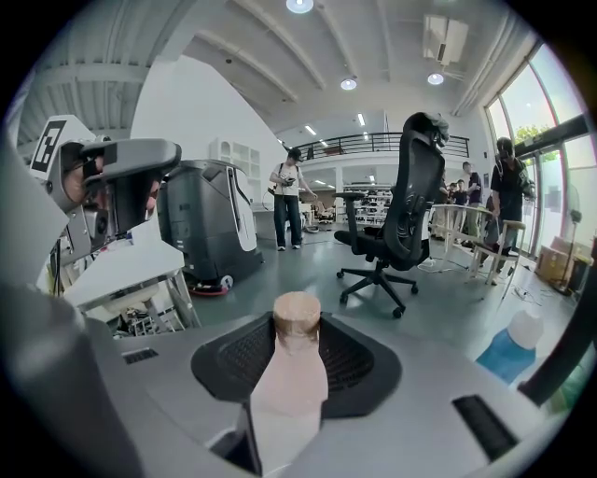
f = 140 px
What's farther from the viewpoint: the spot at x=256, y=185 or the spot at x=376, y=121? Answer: The spot at x=376, y=121.
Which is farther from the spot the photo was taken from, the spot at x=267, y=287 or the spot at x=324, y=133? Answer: The spot at x=324, y=133.
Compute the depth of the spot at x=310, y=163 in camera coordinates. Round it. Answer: 5.6 metres.
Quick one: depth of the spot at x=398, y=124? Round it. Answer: 3.9 metres.
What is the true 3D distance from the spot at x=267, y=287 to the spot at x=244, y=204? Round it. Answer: 0.8 metres.
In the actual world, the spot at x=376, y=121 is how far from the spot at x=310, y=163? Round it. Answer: 3.7 metres.
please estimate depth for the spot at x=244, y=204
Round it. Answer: 1.2 metres.
